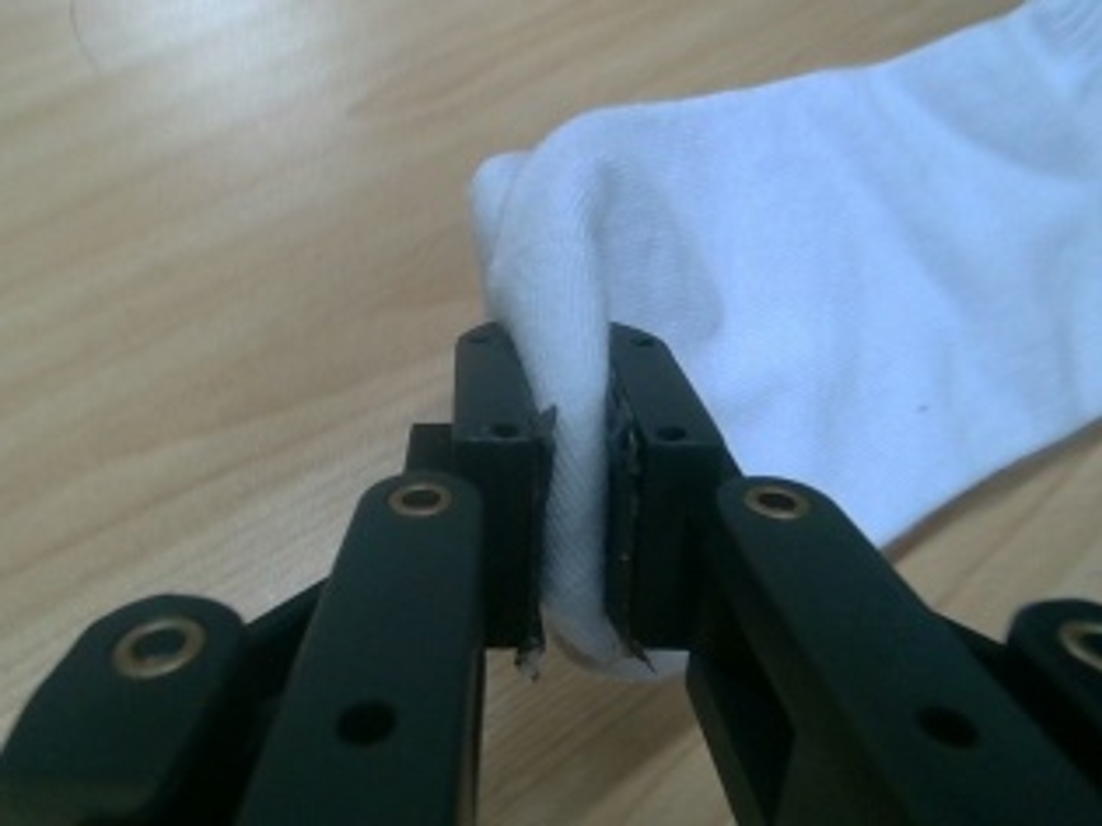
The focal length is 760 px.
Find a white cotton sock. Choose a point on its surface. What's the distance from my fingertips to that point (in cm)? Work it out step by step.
Where the fingertips would meet: at (571, 420), depth ≈ 11.2 cm
White cotton sock: at (918, 239), depth ≈ 14.8 cm
Ahead = object depth - fingertip depth = 14.8 - 11.2 = 3.6 cm
Right of the fingertips ≈ 7.1 cm
Down from the fingertips ≈ -3.5 cm
Straight-line distance = √(ahead² + right² + down²) = √(3.6² + 7.1² + (-3.5)²) = 8.7 cm
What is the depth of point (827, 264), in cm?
13.7
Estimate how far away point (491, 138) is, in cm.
18.9
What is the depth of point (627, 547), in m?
0.086
